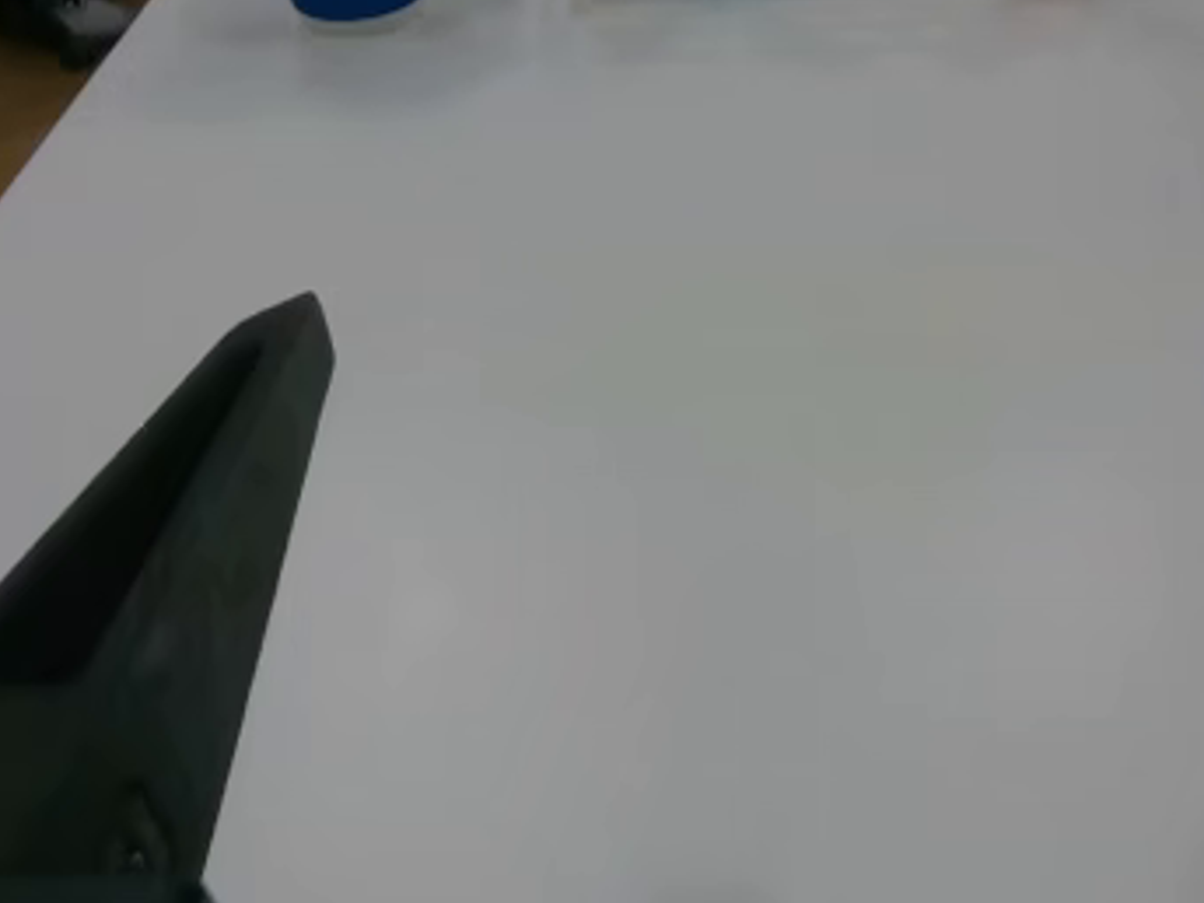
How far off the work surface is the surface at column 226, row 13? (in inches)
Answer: about 0.0 inches
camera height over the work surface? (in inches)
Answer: about 8.9 inches
